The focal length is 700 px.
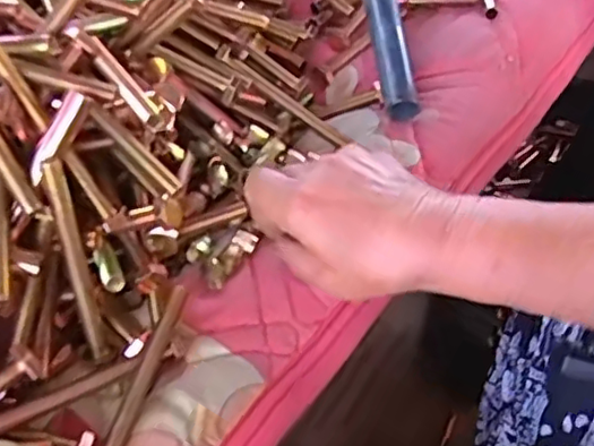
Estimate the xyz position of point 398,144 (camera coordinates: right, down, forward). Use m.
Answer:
(0.068, -0.051, 0.462)

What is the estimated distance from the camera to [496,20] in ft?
1.827

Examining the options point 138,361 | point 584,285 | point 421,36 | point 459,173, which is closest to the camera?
point 584,285

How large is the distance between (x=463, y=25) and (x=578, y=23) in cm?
13.4

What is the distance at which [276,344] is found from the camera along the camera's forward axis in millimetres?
360

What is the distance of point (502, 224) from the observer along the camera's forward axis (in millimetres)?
320

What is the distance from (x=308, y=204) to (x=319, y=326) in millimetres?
72

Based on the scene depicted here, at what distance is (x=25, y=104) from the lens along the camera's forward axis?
12.51 inches

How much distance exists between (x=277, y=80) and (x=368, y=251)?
7.46 inches

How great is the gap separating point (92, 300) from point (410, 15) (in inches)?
13.79

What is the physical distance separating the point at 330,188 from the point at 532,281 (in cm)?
10.2

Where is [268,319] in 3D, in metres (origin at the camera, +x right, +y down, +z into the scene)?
(-0.014, 0.052, 0.368)

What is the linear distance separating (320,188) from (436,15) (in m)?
0.281

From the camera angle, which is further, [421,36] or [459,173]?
[421,36]

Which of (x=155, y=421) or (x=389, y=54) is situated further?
(x=389, y=54)

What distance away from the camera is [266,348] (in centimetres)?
35.7

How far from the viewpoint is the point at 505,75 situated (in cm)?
52.7

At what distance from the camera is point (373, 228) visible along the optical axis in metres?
0.326

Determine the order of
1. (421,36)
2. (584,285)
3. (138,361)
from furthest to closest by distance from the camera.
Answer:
(421,36)
(138,361)
(584,285)

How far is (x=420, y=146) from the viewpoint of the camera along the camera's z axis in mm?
465

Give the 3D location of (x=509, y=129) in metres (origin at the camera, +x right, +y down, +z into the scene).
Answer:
(0.154, -0.066, 0.502)

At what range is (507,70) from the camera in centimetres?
53.0

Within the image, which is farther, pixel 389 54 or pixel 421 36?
pixel 421 36
